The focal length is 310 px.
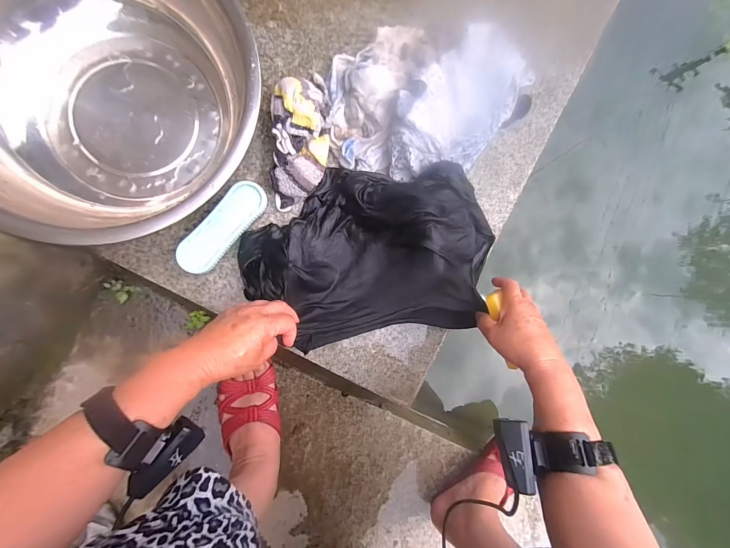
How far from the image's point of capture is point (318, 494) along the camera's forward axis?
56.6cm

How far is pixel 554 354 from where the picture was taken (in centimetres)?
36.0

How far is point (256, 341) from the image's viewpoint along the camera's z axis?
342 millimetres

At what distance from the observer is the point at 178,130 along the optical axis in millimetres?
459

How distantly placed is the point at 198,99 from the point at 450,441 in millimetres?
743

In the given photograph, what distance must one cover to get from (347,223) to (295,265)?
0.346 feet

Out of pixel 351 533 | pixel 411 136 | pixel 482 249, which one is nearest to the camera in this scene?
pixel 411 136

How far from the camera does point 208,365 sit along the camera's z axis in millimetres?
314

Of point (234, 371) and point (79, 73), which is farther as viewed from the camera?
point (79, 73)

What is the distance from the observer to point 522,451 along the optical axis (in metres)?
0.324

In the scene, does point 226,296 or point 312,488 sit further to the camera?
point 312,488

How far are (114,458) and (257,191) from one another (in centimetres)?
33.4

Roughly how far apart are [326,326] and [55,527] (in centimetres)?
30.1

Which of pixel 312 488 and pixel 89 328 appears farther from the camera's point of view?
pixel 312 488

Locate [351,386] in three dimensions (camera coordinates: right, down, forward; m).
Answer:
(-0.025, 0.209, 0.570)

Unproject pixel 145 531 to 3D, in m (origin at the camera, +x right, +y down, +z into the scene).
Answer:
(-0.165, 0.193, 0.231)

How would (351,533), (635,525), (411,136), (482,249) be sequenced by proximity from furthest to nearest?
1. (351,533)
2. (482,249)
3. (411,136)
4. (635,525)

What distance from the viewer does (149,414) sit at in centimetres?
27.5

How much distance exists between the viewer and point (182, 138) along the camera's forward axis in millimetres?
461

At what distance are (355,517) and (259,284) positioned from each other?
1.581ft

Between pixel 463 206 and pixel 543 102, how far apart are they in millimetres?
275

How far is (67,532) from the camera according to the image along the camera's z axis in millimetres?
231

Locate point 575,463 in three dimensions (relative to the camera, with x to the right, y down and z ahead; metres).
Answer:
(0.204, 0.183, 0.298)
